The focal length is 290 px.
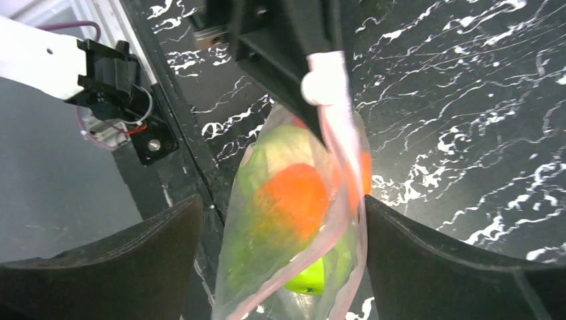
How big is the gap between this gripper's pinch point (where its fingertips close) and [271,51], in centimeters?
7.8

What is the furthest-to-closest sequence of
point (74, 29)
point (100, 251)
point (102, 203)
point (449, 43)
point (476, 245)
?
point (74, 29), point (102, 203), point (449, 43), point (476, 245), point (100, 251)

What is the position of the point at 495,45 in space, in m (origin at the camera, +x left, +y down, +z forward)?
(-0.317, -0.176, 0.428)

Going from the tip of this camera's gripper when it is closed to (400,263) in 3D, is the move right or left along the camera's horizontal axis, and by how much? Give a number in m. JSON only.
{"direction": "right", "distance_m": 0.041}

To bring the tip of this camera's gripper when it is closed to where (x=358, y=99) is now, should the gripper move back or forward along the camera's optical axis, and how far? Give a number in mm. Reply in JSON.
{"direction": "forward", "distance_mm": 297}

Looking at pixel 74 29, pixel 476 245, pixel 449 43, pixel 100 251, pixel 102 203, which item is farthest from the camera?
pixel 74 29

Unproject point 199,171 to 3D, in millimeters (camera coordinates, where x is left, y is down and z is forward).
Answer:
(137, 14, 472)

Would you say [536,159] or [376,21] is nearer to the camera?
[536,159]

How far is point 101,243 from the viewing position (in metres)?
0.083

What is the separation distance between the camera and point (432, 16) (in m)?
0.447

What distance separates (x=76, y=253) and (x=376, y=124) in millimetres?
420

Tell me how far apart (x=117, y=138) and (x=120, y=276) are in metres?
0.495

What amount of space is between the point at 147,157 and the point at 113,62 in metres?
0.161

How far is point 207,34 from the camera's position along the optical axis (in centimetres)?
15.7

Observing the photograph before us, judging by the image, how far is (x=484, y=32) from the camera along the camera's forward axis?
43.3 cm

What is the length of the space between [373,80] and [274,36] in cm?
33.5

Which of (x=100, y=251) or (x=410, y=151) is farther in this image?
(x=410, y=151)

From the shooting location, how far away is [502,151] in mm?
406

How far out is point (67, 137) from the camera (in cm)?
51.3

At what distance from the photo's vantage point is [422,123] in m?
0.428

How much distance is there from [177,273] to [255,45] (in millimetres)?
114

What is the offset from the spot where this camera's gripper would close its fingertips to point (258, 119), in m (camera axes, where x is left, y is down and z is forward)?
(0.038, -0.090, 0.316)

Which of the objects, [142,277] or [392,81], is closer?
[142,277]

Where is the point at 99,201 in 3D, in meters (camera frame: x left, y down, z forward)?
(0.312, 0.066, 0.486)

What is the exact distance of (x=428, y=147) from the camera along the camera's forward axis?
1.384 feet

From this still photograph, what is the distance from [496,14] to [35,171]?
2.655 feet

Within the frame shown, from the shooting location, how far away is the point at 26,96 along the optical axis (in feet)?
1.769
